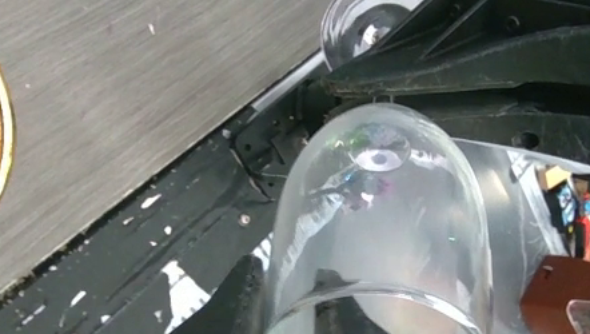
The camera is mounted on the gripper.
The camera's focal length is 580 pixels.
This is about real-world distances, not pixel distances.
The straight-line distance between the point at (297,287) and the point at (150,0) is 16.3in.
The depth of the point at (48,63) is 17.1in.
The point at (140,295) is at a depth of 18.1in.
Of the two, the point at (418,319) and the point at (150,0), the farther is the point at (150,0).
In this image, the depth of the point at (297,287) is roughly 4.9in.
How much farther the point at (184,34) is than the point at (219,309) from the camera: 15.6in.
The Euclidean distance from the point at (140,295) to the point at (48,63) measures 7.5in.
